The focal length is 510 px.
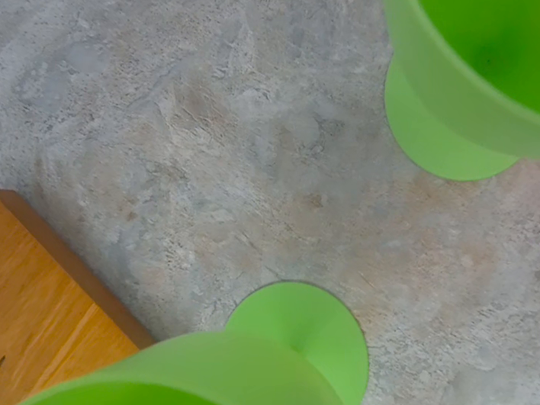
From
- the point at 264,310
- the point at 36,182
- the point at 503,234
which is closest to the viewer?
the point at 503,234

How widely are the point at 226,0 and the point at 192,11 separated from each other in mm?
18

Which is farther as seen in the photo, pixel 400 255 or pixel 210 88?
pixel 210 88

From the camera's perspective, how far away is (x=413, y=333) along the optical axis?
0.236 metres

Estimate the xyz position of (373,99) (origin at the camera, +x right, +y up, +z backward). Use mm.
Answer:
(50, 45, -242)

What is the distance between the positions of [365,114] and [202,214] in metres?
0.092

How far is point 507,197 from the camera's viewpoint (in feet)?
0.747

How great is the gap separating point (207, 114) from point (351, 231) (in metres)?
0.089

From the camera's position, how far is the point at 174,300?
262 millimetres

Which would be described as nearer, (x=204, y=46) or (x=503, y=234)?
(x=503, y=234)

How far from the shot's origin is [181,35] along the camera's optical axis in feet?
0.865

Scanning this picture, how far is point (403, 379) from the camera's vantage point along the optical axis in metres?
0.236

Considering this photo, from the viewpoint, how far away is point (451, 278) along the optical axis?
233 mm

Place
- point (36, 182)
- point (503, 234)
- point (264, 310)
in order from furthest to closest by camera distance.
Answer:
point (36, 182) > point (264, 310) > point (503, 234)

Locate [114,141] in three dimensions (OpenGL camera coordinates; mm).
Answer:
(-76, 28, -270)

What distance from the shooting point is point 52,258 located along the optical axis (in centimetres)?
25.3

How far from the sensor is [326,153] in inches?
9.72

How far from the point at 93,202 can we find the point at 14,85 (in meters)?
0.070

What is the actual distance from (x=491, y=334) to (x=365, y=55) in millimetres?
138

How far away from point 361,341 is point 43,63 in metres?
0.205

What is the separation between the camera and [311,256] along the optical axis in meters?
0.248

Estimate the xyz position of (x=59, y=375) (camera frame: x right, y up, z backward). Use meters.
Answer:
(-0.097, -0.077, -0.252)

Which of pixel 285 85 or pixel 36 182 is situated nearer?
pixel 285 85
